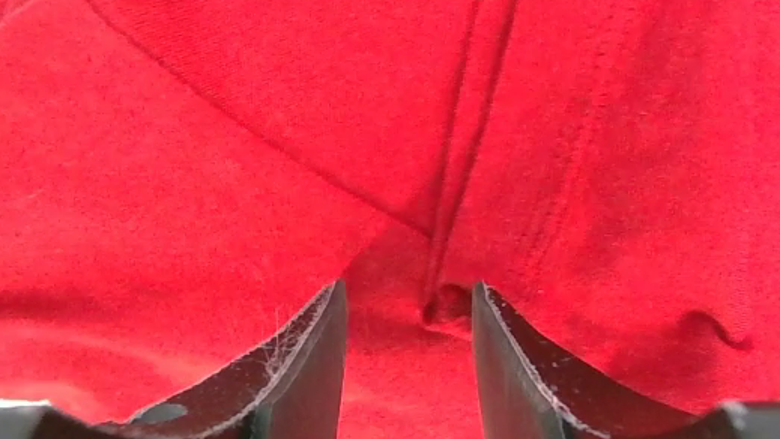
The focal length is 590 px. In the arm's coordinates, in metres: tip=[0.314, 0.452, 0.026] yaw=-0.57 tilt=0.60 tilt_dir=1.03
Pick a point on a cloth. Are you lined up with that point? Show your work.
Cloth: at (592, 86)
Going straight down, the gripper lands at: (407, 300)
Error right in the image ≈ 0.043 m
Error up in the image ≈ 0.052 m
Image right, in the arm's axes = (cos(yaw), sin(yaw)) = (cos(-0.57), sin(-0.57)) = (0.842, -0.540)
Image up, in the arm's axes = (-sin(yaw), cos(yaw)) = (0.540, 0.842)
Move = error right × image right + error up × image up = 0.043 × (0.842, -0.540) + 0.052 × (0.540, 0.842) = (0.064, 0.021) m
New position = tip + move = (0.314, 0.452) + (0.064, 0.021) = (0.378, 0.473) m
Distance to move = √(0.064² + 0.021²) = 0.067 m
Lined up (within 0.02 m)? 0.067 ≥ 0.02, so no
